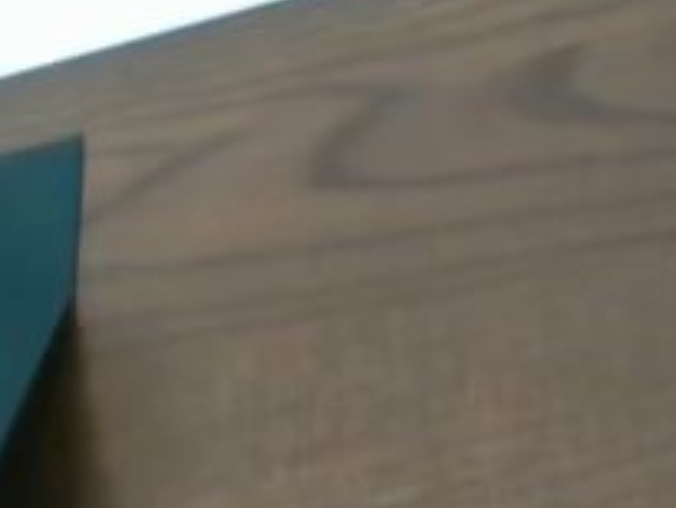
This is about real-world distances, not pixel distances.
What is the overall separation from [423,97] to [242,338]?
0.406ft

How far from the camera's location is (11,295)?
0.48 metres

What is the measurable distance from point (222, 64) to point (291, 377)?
0.16 m

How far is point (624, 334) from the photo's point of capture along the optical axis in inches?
14.75

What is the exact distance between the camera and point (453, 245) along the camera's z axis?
41.5cm

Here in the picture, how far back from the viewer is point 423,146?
1.439ft

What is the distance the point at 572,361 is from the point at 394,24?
17.5 cm

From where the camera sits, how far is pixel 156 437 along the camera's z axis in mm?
426

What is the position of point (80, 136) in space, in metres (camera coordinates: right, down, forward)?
(-0.114, -0.052, 0.505)

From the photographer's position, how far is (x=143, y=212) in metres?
0.47

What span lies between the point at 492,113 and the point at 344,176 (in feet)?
0.22

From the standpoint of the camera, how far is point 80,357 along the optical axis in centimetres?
45.4

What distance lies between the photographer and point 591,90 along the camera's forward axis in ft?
1.38

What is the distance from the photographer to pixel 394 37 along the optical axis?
46.8 cm

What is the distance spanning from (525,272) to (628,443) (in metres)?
0.08

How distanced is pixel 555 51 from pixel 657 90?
0.154 ft

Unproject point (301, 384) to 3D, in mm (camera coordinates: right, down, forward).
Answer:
(-13, 50, 412)

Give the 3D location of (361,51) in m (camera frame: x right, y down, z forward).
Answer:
(0.012, -0.086, 0.470)
